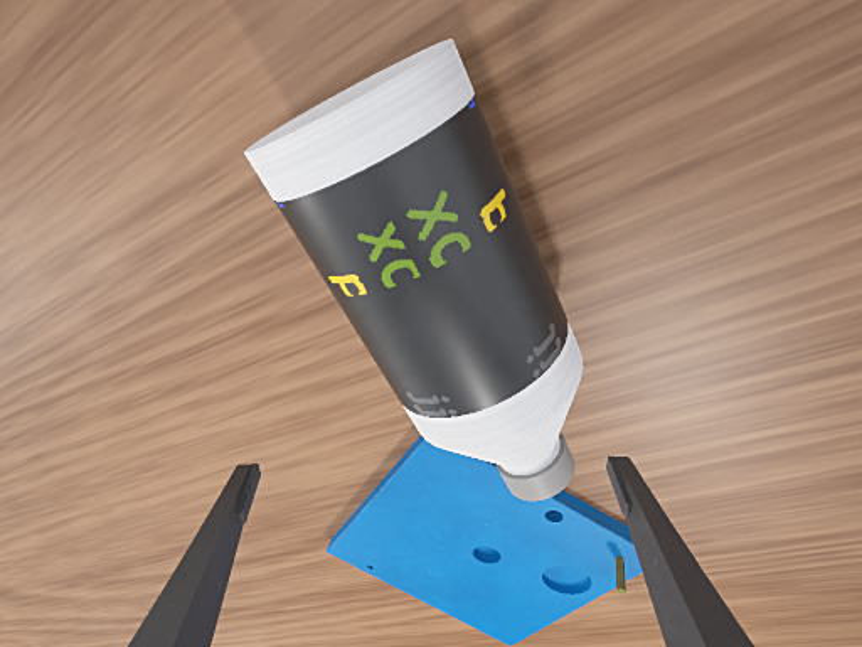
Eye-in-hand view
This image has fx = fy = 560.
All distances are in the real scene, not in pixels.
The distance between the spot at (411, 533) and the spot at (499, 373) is 0.187 m.
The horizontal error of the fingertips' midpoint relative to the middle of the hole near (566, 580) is 0.190 m.
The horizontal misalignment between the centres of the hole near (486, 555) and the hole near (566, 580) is 0.047 m.
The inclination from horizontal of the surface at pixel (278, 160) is 21°.
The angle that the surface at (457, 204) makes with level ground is 46°.
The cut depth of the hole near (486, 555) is 0.006 m.
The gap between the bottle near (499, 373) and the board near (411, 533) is 0.031 m.
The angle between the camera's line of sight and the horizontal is 53°.
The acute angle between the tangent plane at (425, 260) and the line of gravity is 69°.
